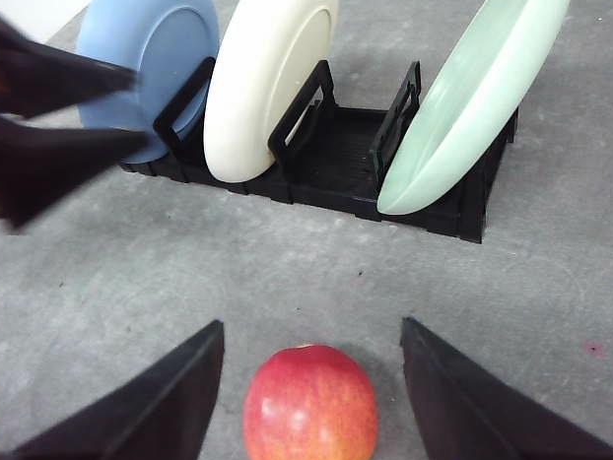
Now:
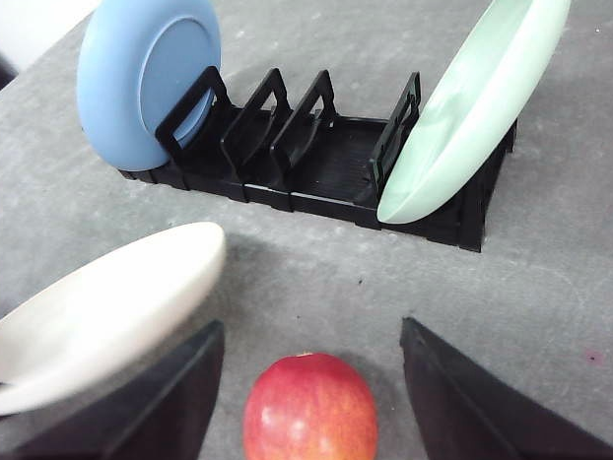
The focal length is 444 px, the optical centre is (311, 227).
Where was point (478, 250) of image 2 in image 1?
[479, 241]
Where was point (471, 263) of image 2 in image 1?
[472, 254]
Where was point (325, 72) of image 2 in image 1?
[325, 62]
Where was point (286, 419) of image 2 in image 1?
[286, 410]
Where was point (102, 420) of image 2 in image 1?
on the gripper
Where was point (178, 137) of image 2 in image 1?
[177, 129]
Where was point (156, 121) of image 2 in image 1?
[154, 113]
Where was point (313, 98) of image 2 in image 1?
[312, 88]
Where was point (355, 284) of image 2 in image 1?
[355, 276]
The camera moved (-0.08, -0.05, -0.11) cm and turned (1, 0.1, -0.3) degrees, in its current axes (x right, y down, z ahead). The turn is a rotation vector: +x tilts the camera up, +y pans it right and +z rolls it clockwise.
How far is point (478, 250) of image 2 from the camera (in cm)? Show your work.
In image 1: (479, 241)
Lens distortion: small
With the camera's turn undone = (479, 241) rotated by (-1, -0.1, 0.3) degrees = (478, 250)
Disparity in x = 478 - 478 = 0 px, too small to triangulate
Depth ≈ 33.5 cm
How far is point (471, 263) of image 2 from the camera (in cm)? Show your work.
In image 1: (472, 254)
Lens distortion: small
With the camera's turn undone = (472, 254) rotated by (-1, -0.1, 0.3) degrees = (471, 263)
Disparity in x = 471 - 471 = 0 px, too small to triangulate
Depth ≈ 33.2 cm
